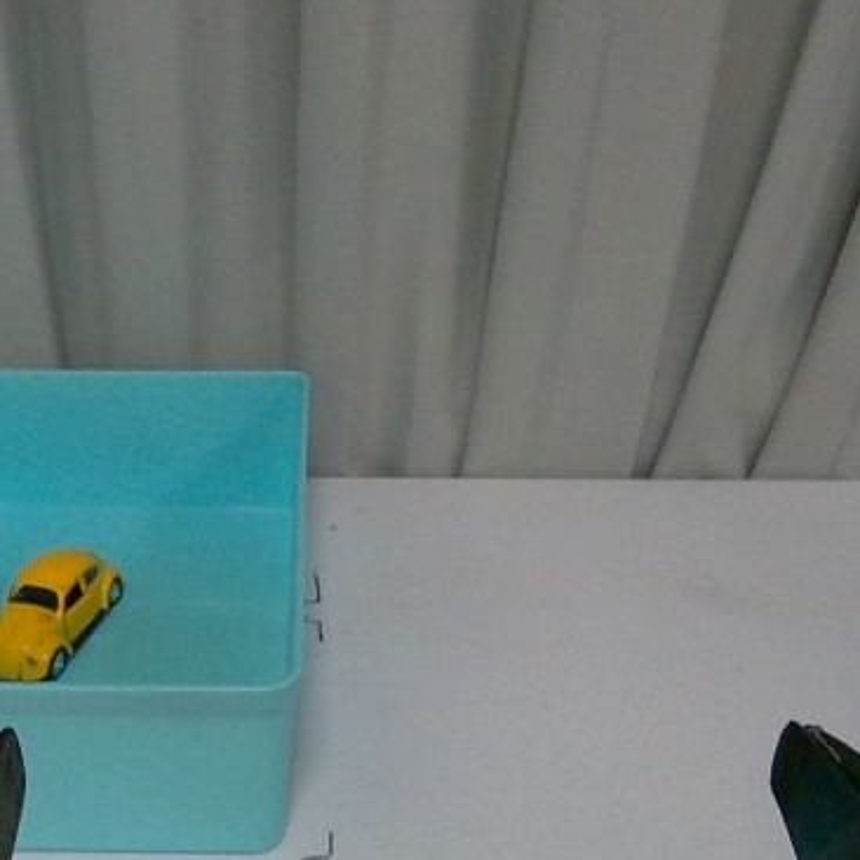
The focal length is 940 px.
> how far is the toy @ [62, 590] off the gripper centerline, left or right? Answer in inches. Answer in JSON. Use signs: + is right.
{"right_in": -5.2}
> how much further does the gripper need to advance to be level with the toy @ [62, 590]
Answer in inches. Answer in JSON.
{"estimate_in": 13.0}
